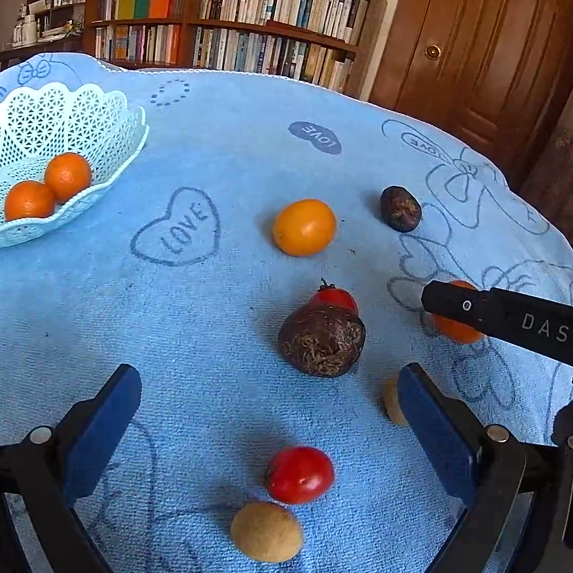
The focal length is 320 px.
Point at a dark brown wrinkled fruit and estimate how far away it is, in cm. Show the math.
Location: (320, 339)
Endpoints: (279, 331), (362, 348)
Span in the image = √((362 - 279)² + (348 - 331)²) = 85 px
True span ≈ 4.0 cm
Depth = focal length · true span / span in the image = 320 · 4.0 / 85 = 15.1 cm
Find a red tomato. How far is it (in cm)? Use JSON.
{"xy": [300, 473], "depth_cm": 10.5}
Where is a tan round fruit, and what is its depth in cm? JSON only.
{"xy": [265, 530], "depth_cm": 8.9}
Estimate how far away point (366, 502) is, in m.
0.117
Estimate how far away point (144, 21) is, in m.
1.175
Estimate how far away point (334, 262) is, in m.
0.219
